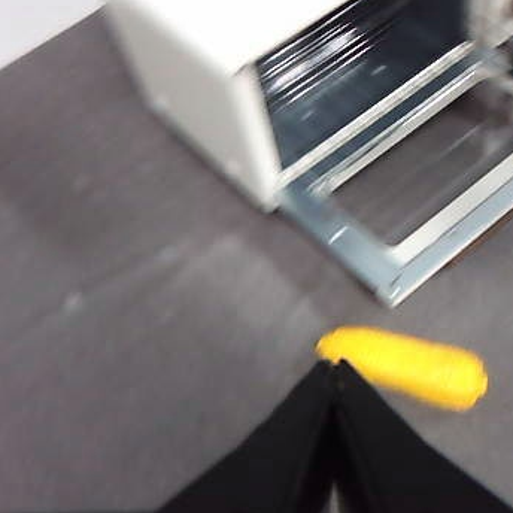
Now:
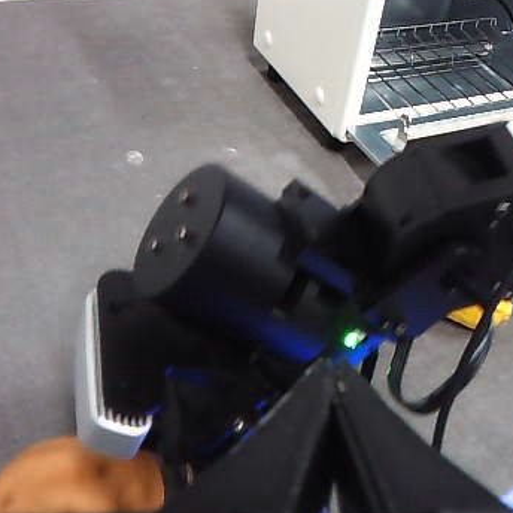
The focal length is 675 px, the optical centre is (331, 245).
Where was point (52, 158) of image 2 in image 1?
out of view
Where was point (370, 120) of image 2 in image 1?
[294, 173]
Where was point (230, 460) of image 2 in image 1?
on the gripper
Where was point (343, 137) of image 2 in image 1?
[273, 205]
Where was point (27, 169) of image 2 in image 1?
out of view
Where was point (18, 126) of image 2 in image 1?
out of view
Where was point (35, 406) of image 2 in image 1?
out of view
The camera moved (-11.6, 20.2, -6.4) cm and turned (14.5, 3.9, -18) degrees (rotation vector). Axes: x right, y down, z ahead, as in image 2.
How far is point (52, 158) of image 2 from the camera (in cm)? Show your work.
In image 1: out of view, so can't triangulate
Depth by eye ≈ 61.5 cm
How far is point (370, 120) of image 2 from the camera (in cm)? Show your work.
In image 1: (294, 173)
Lens distortion: small
With the camera's turn undone = (294, 173) rotated by (-14.5, -3.9, 18) degrees = (245, 327)
Disparity in y = 327 − 120 = 207 px
Pixels from centre = 327 − 245 = 82 px
Depth = (focal length × move down − pixels from centre × move ahead) ÷ disparity = (675 × 20.2 − 82 × (-6.4)) ÷ 207 = (13635 − (-524.8)) ÷ 207 = 14159.8 ÷ 207 = 68.4 cm
